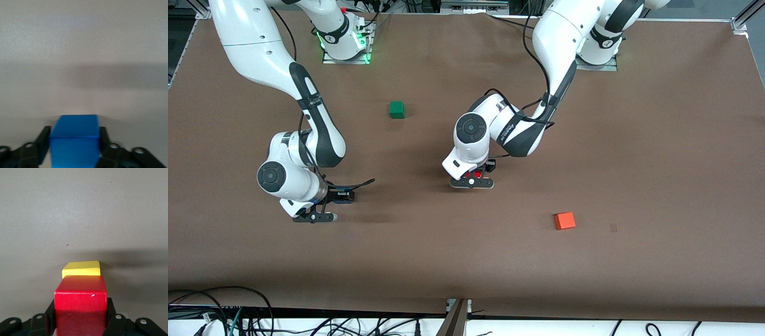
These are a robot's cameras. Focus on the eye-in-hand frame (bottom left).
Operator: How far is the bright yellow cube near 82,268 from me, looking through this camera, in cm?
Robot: Roughly 17 cm.
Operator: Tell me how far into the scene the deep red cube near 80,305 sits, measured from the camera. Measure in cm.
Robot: Roughly 13 cm.
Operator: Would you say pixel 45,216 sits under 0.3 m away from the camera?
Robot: Yes.
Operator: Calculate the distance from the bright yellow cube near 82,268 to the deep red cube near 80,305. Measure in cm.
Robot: Roughly 6 cm.
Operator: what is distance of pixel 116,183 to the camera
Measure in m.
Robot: Roughly 0.20 m.
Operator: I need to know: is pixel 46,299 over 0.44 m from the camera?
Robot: No.
